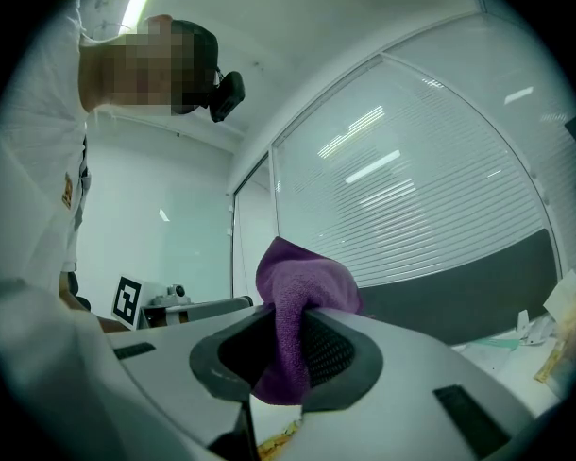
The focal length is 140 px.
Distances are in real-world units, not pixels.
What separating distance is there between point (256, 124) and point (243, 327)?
8.095ft

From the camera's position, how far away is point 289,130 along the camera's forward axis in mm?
1173

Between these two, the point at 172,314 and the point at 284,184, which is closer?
the point at 172,314

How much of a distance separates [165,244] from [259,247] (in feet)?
3.557

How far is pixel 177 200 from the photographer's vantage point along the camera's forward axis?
59.34 inches

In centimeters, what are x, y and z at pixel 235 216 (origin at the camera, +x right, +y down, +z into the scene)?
(-72.7, -19.2, 190.7)

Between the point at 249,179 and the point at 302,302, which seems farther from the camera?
the point at 249,179

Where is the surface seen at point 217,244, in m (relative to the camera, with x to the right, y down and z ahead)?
(-0.857, 0.165, 1.628)

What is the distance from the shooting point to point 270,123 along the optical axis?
1.469m

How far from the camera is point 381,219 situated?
509mm

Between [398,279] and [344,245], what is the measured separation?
0.263 meters

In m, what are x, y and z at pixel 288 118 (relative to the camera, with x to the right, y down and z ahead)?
(0.005, -1.093, 1.190)

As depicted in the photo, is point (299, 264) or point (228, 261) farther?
point (228, 261)

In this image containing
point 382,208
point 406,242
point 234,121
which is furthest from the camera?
point 234,121

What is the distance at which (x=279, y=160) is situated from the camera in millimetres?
1199

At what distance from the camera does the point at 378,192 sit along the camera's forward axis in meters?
0.535

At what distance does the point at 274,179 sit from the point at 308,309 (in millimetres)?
1188

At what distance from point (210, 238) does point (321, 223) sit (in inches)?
55.99

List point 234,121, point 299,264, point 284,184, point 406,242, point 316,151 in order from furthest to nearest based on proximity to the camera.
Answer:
point 234,121 → point 284,184 → point 316,151 → point 406,242 → point 299,264

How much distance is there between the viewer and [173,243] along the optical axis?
1.336 metres

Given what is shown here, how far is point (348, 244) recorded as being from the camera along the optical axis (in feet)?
1.958

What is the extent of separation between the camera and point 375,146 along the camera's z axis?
0.564 meters

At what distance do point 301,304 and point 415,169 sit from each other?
2.145 ft
